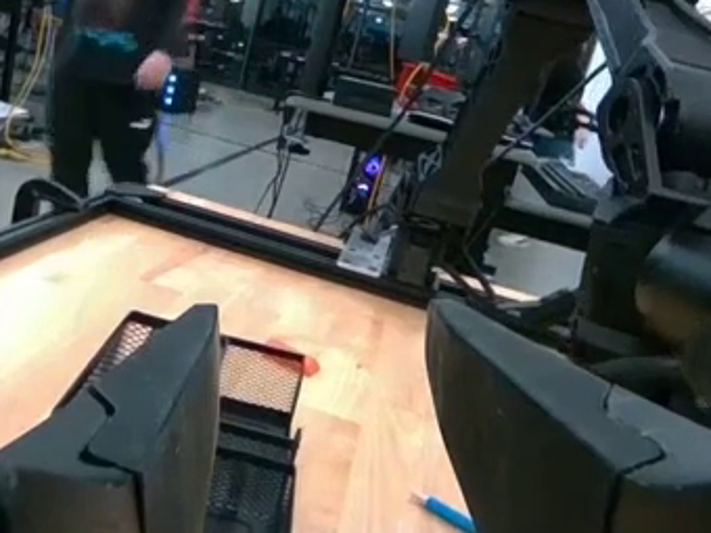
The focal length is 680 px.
sideways move to the blue pen (mm; positive means right) = +95
the organizer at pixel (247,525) target offset from fingertips (mm; count right and up and forward as positive) = [-18, -225, +180]
vertical TCP jog to the blue pen in wrist frame (mm; positive means up) = -256
